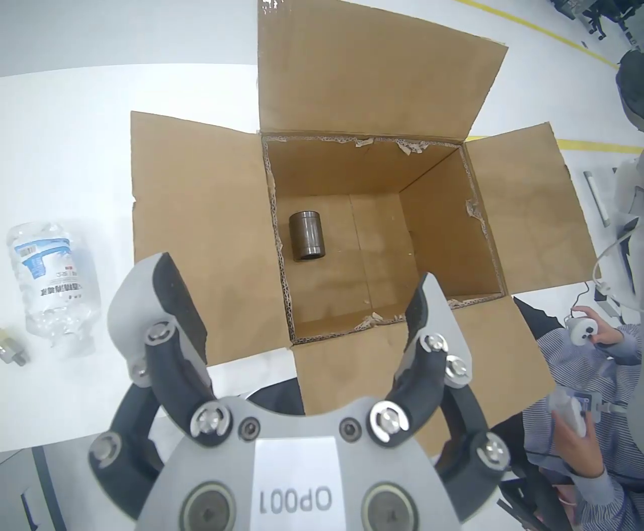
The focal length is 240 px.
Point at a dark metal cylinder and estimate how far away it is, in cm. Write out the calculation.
Pixel: (305, 227)
Edge pixels: (302, 211), (310, 259)
Span in the image = √((310 − 302)² + (259 − 211)²) = 49 px
Physical span ≈ 7.6 cm
Distance from the camera = focal length × physical span / span in the image = 240 × 7.6 / 49 = 37.2 cm
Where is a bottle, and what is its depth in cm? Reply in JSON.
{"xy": [59, 310], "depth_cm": 27.2}
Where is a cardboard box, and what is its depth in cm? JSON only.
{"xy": [372, 100], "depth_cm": 27.2}
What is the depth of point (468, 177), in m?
0.34
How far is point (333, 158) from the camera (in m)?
0.33
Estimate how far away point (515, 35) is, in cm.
211.5
